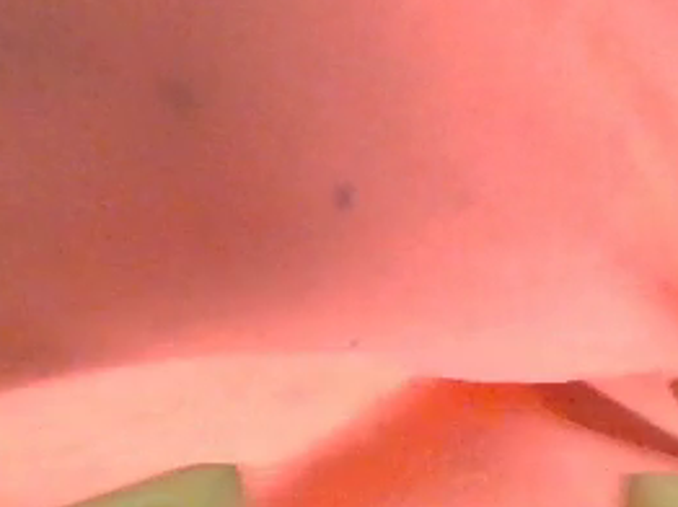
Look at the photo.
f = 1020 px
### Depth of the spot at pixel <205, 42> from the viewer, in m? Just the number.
0.136

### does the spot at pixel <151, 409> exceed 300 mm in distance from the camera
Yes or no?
no

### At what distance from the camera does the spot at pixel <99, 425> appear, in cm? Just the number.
14.3

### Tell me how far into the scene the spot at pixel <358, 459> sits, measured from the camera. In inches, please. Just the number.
6.3

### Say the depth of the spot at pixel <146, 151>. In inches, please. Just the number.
5.3

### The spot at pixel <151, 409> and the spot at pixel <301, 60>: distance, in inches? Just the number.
2.1

